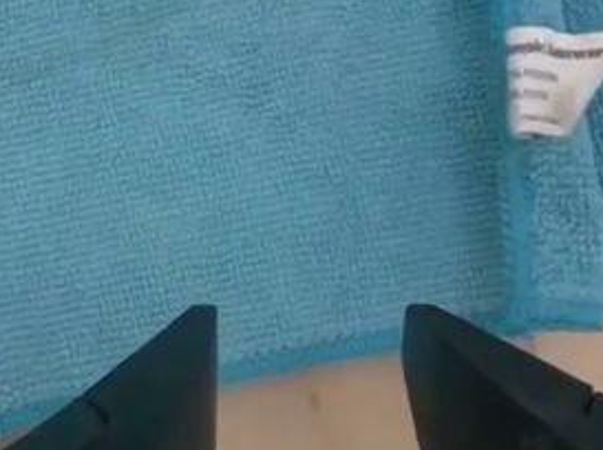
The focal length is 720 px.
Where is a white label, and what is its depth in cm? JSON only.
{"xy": [562, 82], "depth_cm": 15.2}
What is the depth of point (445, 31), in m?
0.163
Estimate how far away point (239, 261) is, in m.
0.162
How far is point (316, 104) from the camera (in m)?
0.163
